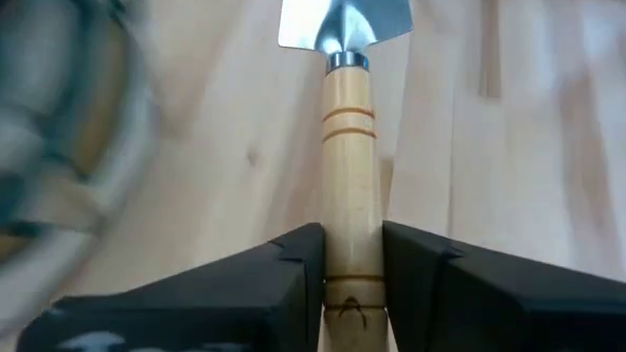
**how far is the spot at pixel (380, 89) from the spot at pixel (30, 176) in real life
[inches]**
9.3 inches.

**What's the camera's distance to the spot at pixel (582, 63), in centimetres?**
32.9 centimetres.

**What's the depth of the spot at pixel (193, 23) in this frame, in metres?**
0.289 metres.

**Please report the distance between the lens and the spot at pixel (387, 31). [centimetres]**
12.1 centimetres.

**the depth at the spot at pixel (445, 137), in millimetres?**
272 millimetres.

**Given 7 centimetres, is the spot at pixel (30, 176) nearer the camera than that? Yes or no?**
No.

